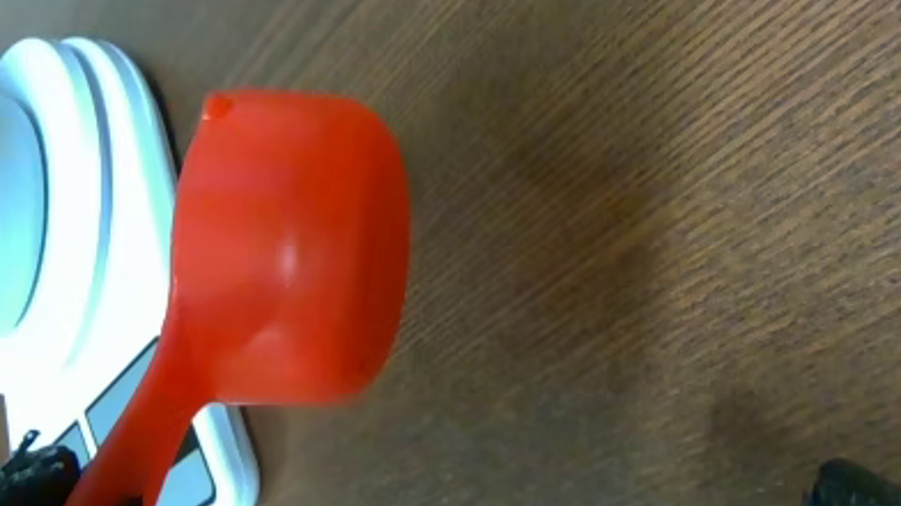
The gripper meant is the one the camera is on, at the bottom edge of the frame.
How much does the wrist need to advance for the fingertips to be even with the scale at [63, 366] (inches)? 6.2 in
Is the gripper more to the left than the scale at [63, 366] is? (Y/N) N
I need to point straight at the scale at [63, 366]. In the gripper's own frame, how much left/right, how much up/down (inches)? left 5.8 in, down 3.8 in
